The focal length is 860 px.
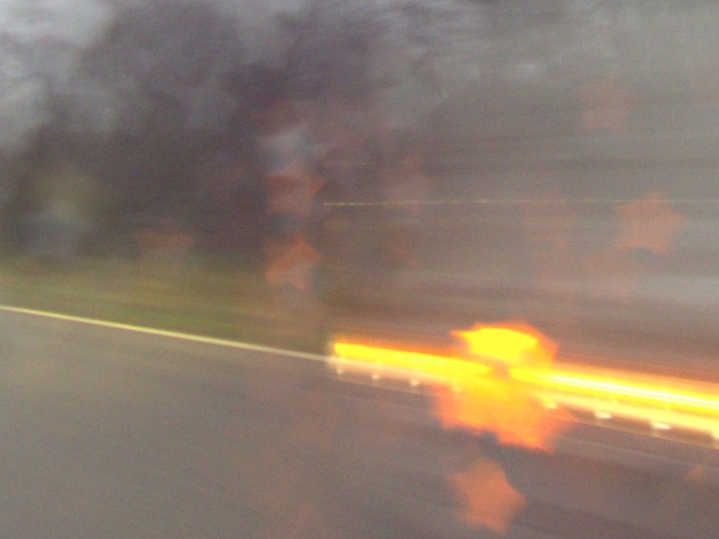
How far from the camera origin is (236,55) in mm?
16628

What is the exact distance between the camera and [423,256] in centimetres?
1209

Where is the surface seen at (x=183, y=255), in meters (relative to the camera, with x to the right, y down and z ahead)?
(-3.01, -0.23, 14.75)

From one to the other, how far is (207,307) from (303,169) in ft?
16.2

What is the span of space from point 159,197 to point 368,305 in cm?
839

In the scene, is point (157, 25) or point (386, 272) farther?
point (157, 25)

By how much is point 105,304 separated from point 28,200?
991 cm

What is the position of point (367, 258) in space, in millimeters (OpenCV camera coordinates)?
(98, -168, 12547)

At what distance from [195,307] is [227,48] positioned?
6.02m

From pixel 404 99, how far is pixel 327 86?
2.20m

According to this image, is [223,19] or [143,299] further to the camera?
[223,19]

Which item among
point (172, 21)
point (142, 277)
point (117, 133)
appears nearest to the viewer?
point (142, 277)

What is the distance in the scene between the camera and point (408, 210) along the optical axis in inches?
532

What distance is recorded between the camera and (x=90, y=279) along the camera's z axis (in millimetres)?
14761

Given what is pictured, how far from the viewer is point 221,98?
1662 centimetres

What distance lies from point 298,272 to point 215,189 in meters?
5.02

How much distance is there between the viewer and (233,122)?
16.1 metres

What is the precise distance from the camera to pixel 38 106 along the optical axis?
71.0ft

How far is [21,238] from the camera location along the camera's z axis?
18422 mm

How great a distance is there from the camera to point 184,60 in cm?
1696

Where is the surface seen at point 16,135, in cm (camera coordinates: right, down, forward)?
(-864, -326, 2133)

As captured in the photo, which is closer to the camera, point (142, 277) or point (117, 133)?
point (142, 277)

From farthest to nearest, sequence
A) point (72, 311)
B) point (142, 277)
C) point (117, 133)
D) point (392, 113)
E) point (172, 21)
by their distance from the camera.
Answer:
point (117, 133), point (172, 21), point (392, 113), point (142, 277), point (72, 311)
